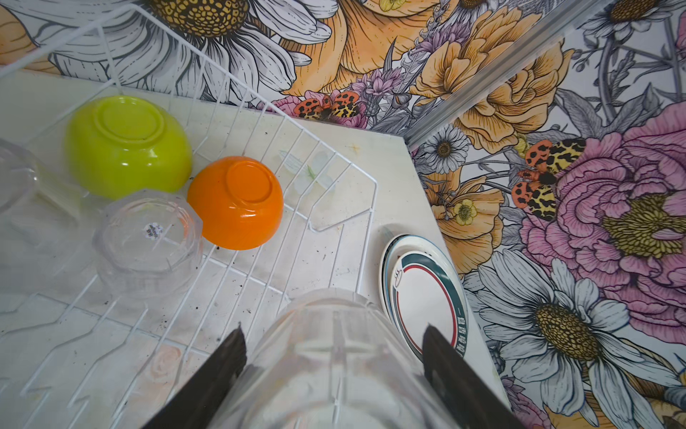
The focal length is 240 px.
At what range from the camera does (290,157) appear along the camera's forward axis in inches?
16.84

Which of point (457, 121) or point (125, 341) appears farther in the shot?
point (457, 121)

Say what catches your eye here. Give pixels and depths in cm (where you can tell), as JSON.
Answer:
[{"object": "clear tumbler", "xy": [334, 374]}, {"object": "orange bowl", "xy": [238, 202], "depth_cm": 26.3}, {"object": "lime-green bowl", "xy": [126, 144], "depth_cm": 22.3}]

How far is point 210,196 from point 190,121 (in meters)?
0.159

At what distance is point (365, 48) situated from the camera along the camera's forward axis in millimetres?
401

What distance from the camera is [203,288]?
28.4 cm

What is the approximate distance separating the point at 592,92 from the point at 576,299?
36.4cm

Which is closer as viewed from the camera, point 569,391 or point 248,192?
point 248,192

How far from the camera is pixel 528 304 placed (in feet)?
1.740

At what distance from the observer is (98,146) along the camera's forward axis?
0.216 meters

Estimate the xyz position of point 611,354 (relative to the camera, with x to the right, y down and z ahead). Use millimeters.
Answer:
(503, 250, 437)

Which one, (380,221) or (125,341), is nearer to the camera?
(125,341)

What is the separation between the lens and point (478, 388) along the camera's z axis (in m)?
0.065

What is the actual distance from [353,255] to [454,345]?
223mm

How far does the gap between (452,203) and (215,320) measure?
601mm

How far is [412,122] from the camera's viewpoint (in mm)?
662

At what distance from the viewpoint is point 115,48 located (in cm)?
29.4

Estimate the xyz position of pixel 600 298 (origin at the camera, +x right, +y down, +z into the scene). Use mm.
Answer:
(491, 159, 444)
